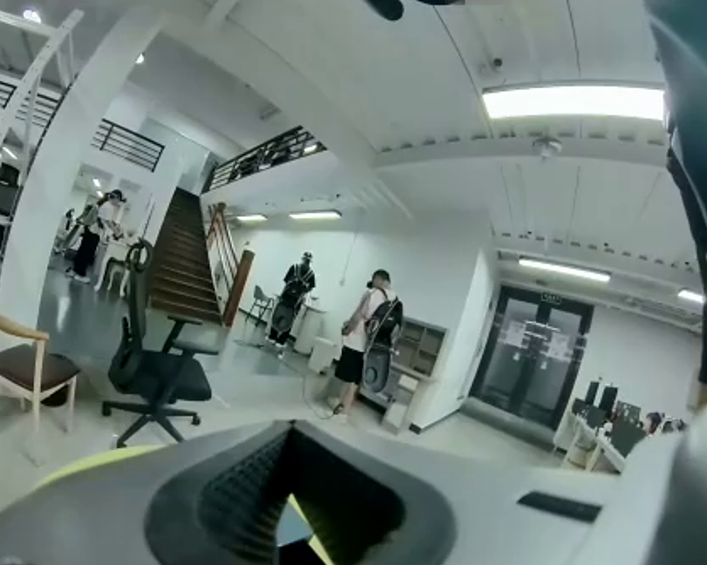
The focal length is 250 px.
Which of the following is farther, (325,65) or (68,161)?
(325,65)

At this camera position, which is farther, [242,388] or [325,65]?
[242,388]

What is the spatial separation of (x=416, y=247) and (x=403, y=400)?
1908 mm

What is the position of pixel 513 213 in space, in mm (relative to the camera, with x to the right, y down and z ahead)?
(1919, -811, 2930)

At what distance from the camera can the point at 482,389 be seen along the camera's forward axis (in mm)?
4717

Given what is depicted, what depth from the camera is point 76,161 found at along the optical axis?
2.632 feet

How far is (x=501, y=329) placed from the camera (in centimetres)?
487.9

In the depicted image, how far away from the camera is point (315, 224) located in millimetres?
4583

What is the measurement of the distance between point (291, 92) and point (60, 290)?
128.38 inches

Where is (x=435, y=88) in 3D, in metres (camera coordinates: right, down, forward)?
(0.656, -1.386, 1.657)

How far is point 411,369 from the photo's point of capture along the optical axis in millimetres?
2967

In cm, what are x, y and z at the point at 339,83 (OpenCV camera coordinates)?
(-3.5, -159.4, 180.1)

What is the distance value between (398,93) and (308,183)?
215.4cm

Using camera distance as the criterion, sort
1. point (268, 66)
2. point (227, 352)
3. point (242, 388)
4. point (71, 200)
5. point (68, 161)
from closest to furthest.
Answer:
point (68, 161) → point (268, 66) → point (242, 388) → point (227, 352) → point (71, 200)

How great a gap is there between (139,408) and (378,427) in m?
2.351

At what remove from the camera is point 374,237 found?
3.859m

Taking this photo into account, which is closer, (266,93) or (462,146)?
(266,93)

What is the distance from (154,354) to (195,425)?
56.8 centimetres

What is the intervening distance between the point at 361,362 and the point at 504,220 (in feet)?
8.221

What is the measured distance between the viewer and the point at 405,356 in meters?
3.062

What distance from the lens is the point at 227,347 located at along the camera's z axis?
245.5cm

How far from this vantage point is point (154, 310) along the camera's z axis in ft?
8.193

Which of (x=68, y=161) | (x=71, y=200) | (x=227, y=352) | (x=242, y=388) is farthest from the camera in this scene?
(x=71, y=200)
